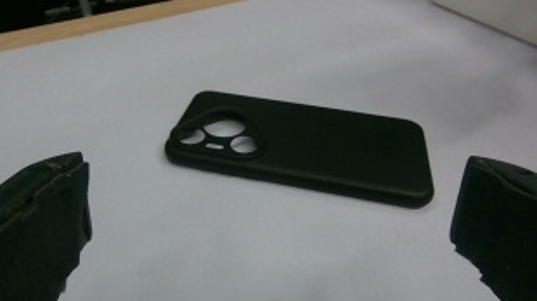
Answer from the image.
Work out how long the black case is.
Along its longest axis, the black case measures 6.3 inches.

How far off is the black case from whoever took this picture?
From the viewpoint of this photo, the black case is 9.4 inches away.

